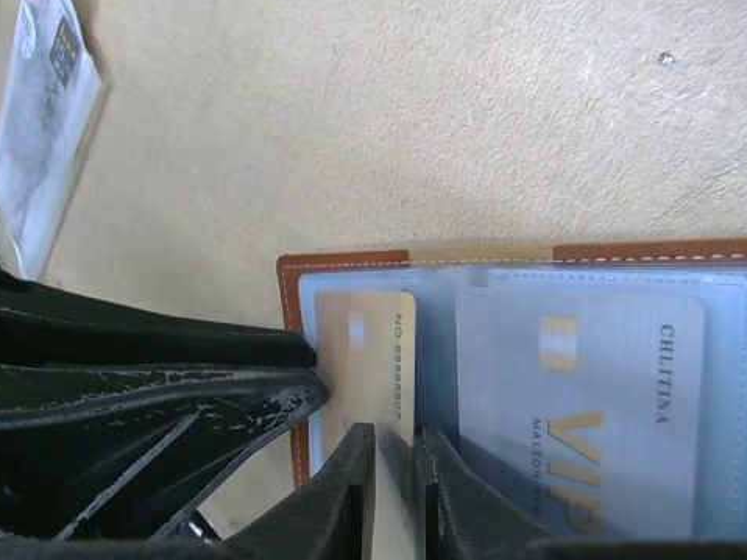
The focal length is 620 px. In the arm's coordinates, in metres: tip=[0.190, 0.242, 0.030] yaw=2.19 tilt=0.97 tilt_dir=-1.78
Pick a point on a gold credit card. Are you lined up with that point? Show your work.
Gold credit card: at (365, 333)
Where the gripper would land, going straight down: (398, 431)
Offset right in the image ≈ -0.013 m
Offset up in the image ≈ 0.023 m
Image right, in the arm's axes = (cos(yaw), sin(yaw)) = (cos(2.19), sin(2.19)) = (-0.580, 0.814)
Image up, in the arm's axes = (-sin(yaw), cos(yaw)) = (-0.814, -0.580)
Move = offset right × image right + offset up × image up = -0.013 × (-0.580, 0.814) + 0.023 × (-0.814, -0.580) = (-0.011, -0.024) m
New position = tip + move = (0.190, 0.242) + (-0.011, -0.024) = (0.179, 0.218) m
Length of the move = √((-0.011)² + (-0.024)²) = 0.026 m
Lined up (within 0.02 m)? 0.026 ≥ 0.02, so no
